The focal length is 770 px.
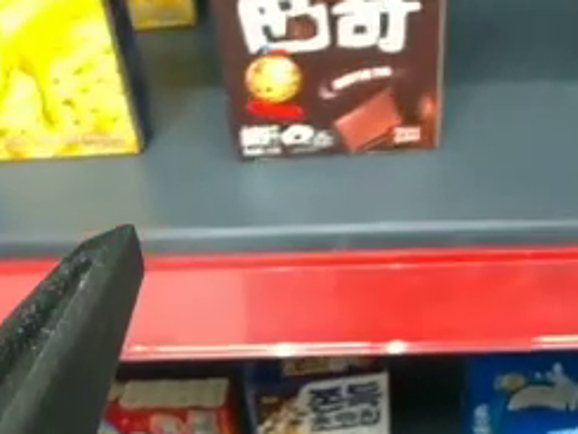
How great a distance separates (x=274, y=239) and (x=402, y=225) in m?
0.049

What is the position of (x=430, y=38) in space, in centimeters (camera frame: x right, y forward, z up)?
(5.7, 31.9, 7.0)

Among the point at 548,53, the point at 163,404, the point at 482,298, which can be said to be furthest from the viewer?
the point at 163,404

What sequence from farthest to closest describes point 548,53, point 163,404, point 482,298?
point 163,404
point 548,53
point 482,298

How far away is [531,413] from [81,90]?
39.8 centimetres

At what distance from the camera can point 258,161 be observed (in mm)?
350

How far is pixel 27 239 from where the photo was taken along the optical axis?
0.318 m

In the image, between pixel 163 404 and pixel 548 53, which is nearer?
pixel 548 53

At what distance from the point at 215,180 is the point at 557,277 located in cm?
14.6

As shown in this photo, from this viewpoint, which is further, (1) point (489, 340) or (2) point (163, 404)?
(2) point (163, 404)

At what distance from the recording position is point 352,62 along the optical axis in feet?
1.061

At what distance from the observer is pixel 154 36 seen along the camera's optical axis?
18.37 inches

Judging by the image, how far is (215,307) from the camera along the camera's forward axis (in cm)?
30.7

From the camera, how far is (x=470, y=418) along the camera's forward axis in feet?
2.105

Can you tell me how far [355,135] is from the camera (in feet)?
1.126

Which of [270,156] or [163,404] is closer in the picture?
[270,156]

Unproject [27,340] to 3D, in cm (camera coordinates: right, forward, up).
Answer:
(-3.2, 10.1, -1.6)

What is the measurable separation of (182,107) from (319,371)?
0.830ft

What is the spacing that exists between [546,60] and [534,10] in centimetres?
6.8

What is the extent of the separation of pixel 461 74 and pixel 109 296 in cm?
32.7

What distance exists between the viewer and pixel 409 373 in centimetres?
75.3

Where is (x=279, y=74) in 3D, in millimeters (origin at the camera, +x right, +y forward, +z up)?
(-3, 326, 56)

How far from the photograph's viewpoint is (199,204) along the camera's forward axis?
1.075 feet
